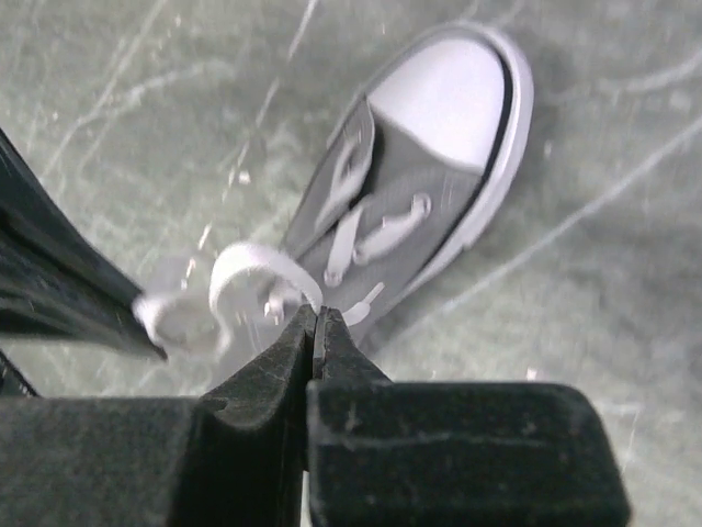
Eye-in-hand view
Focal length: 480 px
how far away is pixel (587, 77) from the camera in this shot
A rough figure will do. 221 mm
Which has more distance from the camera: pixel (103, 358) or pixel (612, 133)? pixel (103, 358)
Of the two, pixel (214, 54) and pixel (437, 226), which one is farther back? pixel (214, 54)
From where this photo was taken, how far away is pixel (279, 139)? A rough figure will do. 291 mm
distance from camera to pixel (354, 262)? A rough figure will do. 210 mm
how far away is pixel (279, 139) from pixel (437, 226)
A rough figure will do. 129 mm
